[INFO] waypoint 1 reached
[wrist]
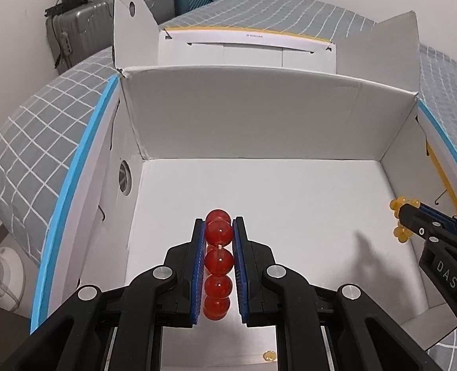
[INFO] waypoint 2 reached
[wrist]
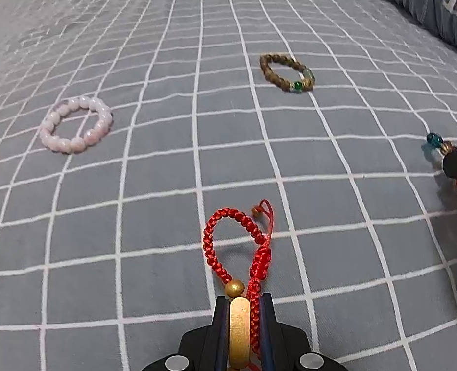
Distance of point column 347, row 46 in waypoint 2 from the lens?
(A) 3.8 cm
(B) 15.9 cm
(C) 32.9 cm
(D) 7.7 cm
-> C
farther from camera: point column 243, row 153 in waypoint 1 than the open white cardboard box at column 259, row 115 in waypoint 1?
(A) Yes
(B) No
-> A
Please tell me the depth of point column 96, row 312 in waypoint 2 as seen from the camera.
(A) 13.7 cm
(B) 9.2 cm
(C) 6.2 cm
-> A
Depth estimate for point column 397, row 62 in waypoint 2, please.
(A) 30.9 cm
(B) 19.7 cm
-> A
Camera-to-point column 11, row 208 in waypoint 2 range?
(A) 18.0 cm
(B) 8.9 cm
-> A
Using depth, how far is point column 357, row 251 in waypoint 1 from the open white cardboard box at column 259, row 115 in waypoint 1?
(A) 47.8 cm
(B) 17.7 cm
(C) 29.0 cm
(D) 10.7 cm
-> B
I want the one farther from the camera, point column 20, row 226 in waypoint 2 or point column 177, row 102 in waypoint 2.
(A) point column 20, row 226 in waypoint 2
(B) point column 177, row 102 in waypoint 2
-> B
